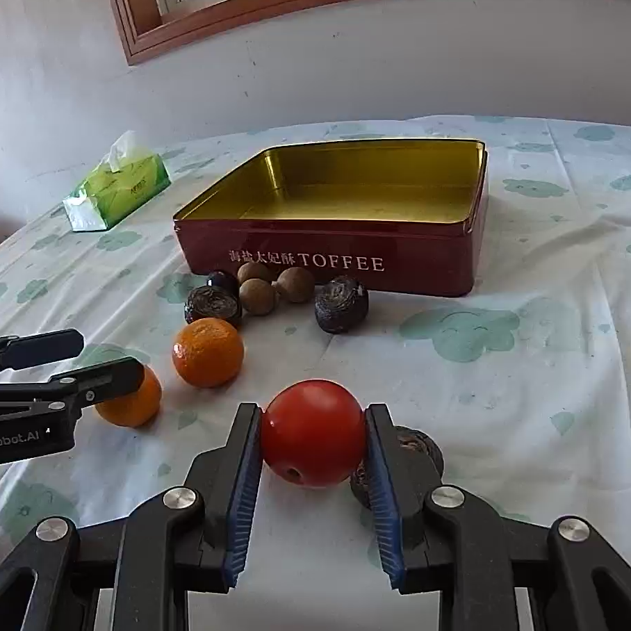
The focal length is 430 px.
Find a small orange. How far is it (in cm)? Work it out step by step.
Location: (208, 351)
Edges: (171, 352), (243, 352)
Size in pixels = 243 − 171 = 72 px
Real size ≈ 4.1 cm
Distance = focal length × real size ÷ size in pixels = 430 × 4.1 ÷ 72 = 24.5 cm
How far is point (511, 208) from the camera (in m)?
0.341
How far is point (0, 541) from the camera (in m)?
0.164
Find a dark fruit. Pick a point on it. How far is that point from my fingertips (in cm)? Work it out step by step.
Where the fingertips would meet: pixel (316, 425), depth ≈ 12.9 cm
Dark fruit: pixel (343, 301), depth ≈ 25.0 cm
Ahead = object depth − fingertip depth = 25.0 − 12.9 = 12.1 cm
Right of the fingertips ≈ 1.7 cm
Down from the fingertips ≈ -4.1 cm
Total distance = √(ahead² + right² + down²) = √(12.1² + 1.7² + (-4.1)²) = 12.9 cm
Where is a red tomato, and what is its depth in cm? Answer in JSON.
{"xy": [313, 426], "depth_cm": 10.7}
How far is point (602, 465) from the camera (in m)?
0.146
